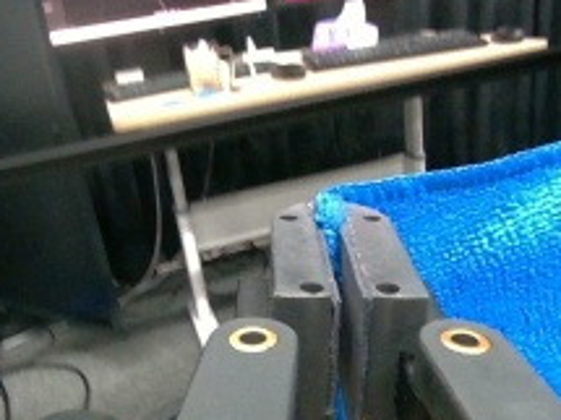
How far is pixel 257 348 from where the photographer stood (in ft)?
0.229

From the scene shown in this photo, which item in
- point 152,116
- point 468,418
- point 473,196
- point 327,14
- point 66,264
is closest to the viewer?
point 468,418

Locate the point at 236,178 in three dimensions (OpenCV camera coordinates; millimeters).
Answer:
(-155, -108, 1968)

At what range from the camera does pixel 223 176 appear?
193.7 centimetres

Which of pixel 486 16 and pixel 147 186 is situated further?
pixel 486 16

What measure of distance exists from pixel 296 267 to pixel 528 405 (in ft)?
0.138

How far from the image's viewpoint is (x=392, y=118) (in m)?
2.139

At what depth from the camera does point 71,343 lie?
1.703 metres

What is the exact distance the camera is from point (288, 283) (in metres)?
0.086

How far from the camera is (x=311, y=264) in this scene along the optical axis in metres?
0.093

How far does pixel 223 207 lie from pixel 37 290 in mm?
587

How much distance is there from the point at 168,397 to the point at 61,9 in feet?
3.188

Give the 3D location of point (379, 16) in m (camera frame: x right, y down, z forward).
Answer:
(0.291, -0.568, 1.682)

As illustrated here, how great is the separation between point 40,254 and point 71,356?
0.331 metres

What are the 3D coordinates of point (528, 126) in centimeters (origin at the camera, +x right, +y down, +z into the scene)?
(101.8, -34.3, 234.9)

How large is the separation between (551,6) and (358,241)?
2.556 metres

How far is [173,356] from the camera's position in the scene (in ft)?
5.219

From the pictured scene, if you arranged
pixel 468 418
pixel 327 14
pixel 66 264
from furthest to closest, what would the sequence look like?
pixel 327 14, pixel 66 264, pixel 468 418

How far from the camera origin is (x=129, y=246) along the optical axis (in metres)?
1.901

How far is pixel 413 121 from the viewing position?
1694 millimetres

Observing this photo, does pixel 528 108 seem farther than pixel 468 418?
Yes

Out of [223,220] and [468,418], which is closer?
[468,418]

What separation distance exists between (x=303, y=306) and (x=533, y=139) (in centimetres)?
253.1
